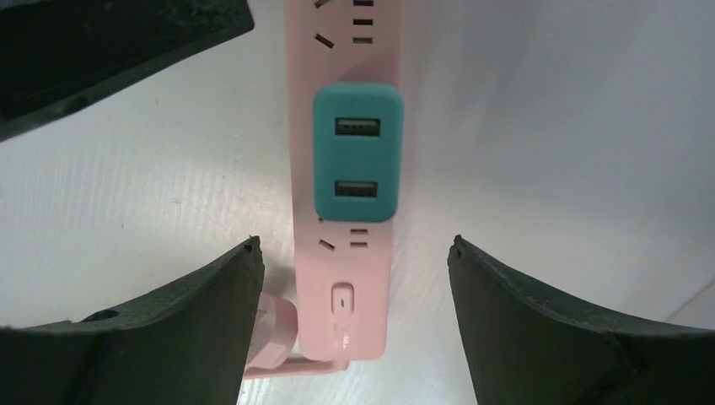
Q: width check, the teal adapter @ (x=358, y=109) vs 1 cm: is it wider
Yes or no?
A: Yes
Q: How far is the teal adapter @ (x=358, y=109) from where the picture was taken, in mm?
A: About 101 mm
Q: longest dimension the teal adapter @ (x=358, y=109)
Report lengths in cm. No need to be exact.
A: About 4 cm
